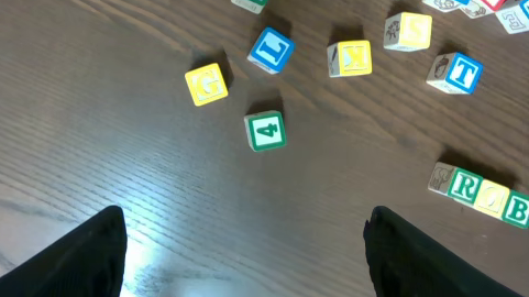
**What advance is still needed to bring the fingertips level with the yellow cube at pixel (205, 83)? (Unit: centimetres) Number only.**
21.2

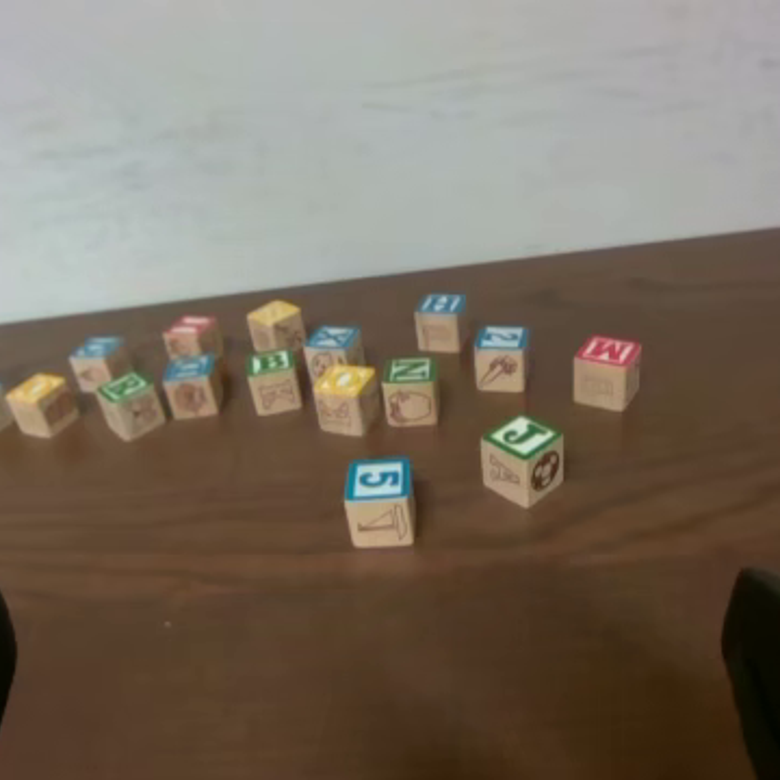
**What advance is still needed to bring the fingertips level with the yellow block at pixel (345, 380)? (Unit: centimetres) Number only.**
30.6

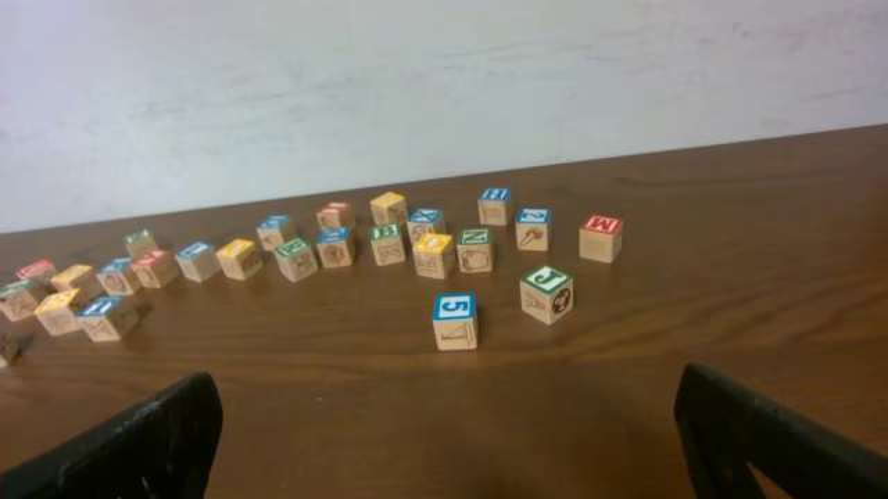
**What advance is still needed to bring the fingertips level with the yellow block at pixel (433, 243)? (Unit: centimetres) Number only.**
30.6

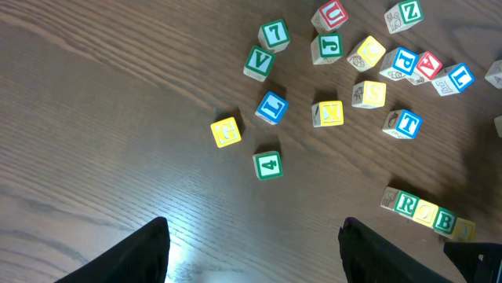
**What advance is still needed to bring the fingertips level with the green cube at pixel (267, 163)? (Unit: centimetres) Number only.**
20.0

